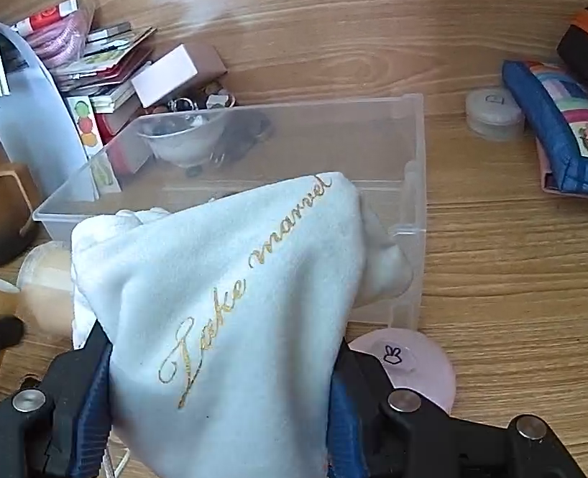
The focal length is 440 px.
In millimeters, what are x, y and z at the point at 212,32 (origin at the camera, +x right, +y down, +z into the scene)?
(-80, -217, 425)

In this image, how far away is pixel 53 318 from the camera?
0.234 meters

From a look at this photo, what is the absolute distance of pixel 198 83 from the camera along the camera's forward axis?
16.14 inches

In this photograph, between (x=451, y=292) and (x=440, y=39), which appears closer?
(x=451, y=292)

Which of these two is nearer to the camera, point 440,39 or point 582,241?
point 582,241

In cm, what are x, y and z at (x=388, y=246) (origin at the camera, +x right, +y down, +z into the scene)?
(2.5, 0.2, 11.5)

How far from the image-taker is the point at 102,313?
9.2 cm

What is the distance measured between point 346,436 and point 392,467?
13mm

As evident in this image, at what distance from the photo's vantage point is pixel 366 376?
9.2cm

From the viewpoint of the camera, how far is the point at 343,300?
0.099 m

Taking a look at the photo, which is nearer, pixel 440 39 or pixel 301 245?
pixel 301 245

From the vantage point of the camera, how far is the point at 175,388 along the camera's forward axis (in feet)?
0.288

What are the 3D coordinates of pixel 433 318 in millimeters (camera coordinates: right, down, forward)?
(83, 47, 251)

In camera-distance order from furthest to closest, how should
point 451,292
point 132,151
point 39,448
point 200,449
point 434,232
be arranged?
point 132,151 > point 434,232 > point 451,292 > point 200,449 > point 39,448

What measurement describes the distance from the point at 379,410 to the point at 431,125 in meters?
0.402

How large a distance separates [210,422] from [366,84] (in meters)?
0.412

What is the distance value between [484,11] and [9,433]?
18.36 inches

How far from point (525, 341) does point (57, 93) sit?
0.418 meters

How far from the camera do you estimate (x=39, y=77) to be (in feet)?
1.107

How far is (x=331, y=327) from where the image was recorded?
9.7cm

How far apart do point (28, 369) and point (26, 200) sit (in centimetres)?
14.9

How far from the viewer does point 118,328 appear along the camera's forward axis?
0.090 metres

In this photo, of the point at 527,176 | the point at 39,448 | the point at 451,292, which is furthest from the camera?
the point at 527,176
